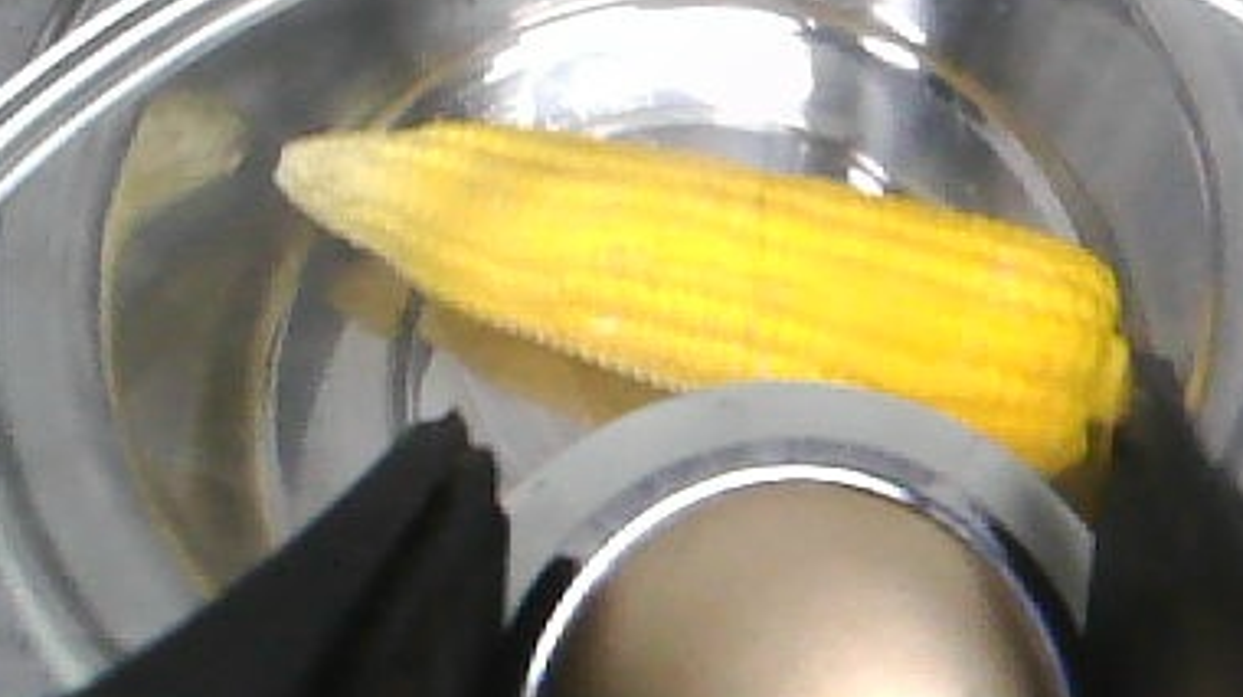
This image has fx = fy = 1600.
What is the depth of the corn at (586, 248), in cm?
27.5
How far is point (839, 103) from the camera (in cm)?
35.0
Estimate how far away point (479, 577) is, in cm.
10.9
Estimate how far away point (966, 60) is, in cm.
34.8
